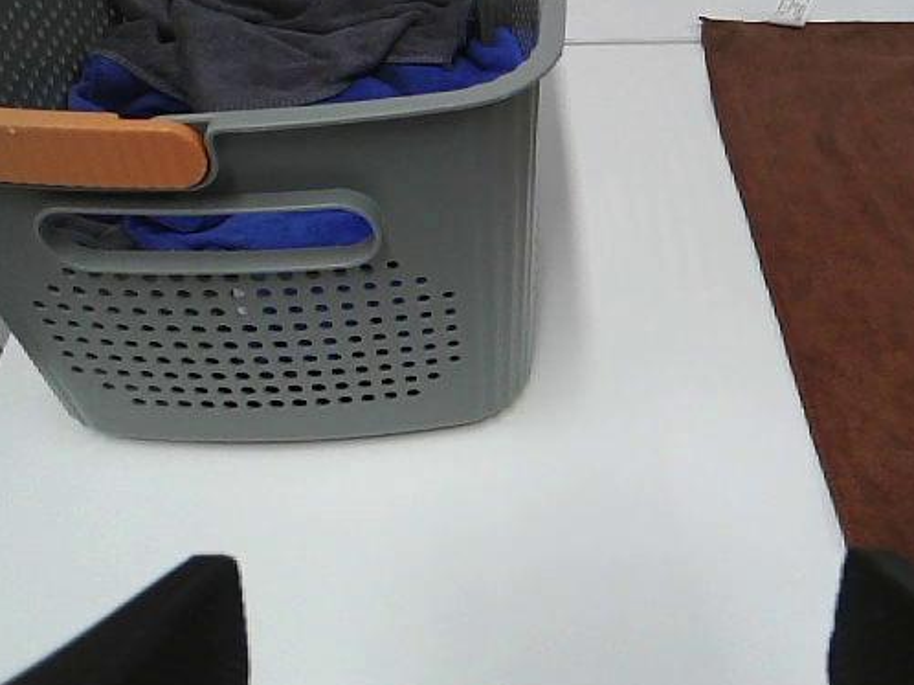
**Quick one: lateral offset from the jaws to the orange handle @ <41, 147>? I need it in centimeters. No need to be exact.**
It comes to 16 centimeters left.

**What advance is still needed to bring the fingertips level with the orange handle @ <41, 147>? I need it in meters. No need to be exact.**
The orange handle @ <41, 147> is 0.20 meters ahead.

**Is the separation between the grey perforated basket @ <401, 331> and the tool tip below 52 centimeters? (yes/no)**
yes

